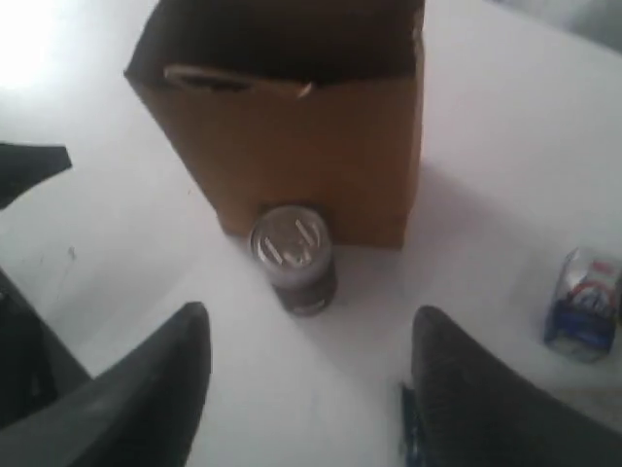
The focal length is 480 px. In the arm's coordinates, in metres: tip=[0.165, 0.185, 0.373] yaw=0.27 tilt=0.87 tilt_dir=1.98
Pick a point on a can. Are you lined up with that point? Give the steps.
Can: pixel (293, 255)
Spot straight below the gripper: (361, 440)
Error right in the image ≈ -0.048 m
Error up in the image ≈ 0.135 m
Image right, in the arm's axes = (cos(yaw), sin(yaw)) = (cos(0.27), sin(0.27)) = (0.964, 0.267)
Image up, in the arm's axes = (-sin(yaw), cos(yaw)) = (-0.267, 0.964)
Move = error right × image right + error up × image up = -0.048 × (0.964, 0.267) + 0.135 × (-0.267, 0.964) = (-0.082, 0.117) m
Target = tip + move = (0.165, 0.185) + (-0.082, 0.117) = (0.083, 0.302) m
Distance to move = √((-0.082)² + 0.117²) = 0.143 m
Lined up (within 0.02 m)? 0.143 ≥ 0.02, so no
